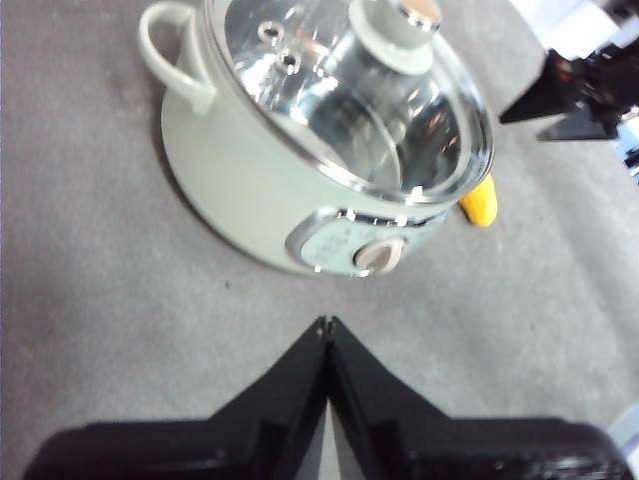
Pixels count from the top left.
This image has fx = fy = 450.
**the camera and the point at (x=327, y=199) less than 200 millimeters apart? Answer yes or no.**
no

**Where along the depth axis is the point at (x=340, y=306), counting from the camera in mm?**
401

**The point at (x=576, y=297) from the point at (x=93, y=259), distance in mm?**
553

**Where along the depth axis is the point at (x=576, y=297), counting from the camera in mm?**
583

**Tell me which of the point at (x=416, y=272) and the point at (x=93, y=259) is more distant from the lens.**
point at (x=416, y=272)

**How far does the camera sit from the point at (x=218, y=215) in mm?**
332

